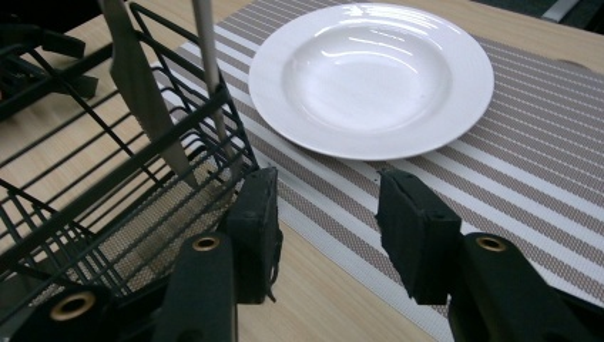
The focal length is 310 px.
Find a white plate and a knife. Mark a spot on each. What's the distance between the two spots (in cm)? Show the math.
White plate: pixel (372, 74), depth ≈ 30.9 cm
Knife: pixel (131, 71), depth ≈ 16.6 cm
Offset across the image ≈ 16.8 cm
Depth offset = 30.9 - 16.6 = 14.3 cm
Total distance = √(offset across the image² + depth offset²) = √(16.8² + 14.3²) = 22.1 cm
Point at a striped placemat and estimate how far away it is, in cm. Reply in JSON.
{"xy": [516, 174], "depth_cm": 24.0}
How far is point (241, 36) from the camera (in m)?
0.383
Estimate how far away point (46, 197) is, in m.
0.271
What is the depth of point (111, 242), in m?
0.238
